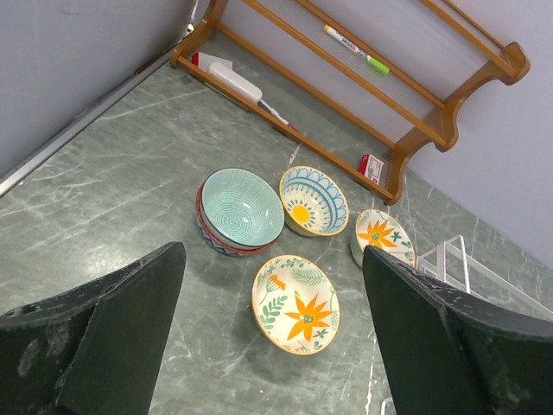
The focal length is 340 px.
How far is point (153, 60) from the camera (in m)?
0.596
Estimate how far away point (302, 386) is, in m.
0.411
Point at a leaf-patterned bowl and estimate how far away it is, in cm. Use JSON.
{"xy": [377, 229], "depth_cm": 58.6}
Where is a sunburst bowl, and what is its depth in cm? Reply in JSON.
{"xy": [314, 201], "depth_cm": 56.2}
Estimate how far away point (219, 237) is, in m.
0.391
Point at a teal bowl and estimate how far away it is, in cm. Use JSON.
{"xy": [243, 207], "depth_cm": 45.0}
